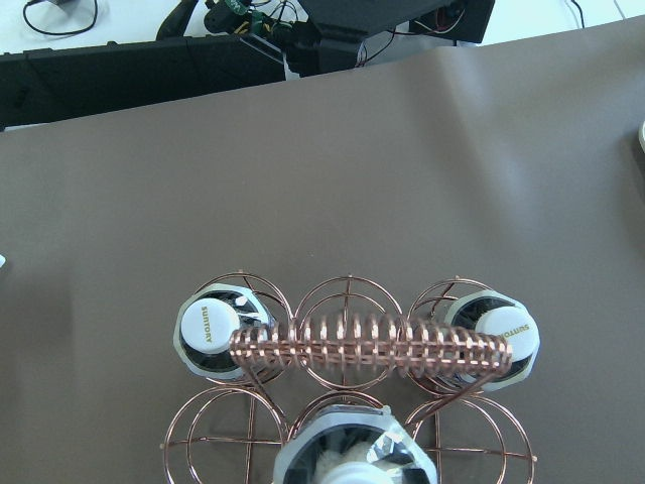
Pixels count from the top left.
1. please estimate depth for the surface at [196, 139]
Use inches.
24.2 inches.
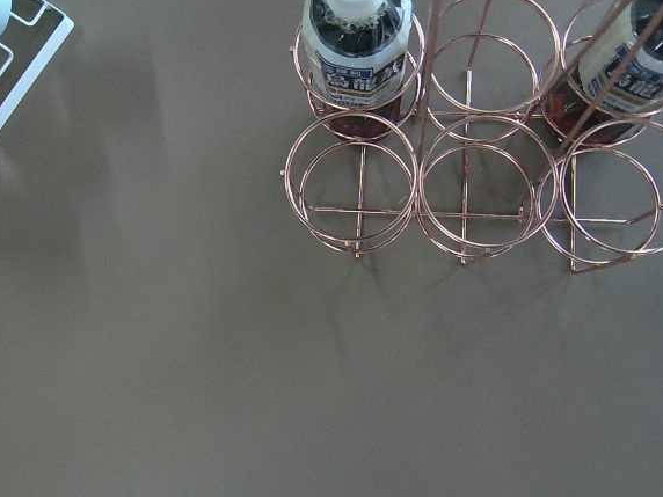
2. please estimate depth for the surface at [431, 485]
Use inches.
16.6 inches.
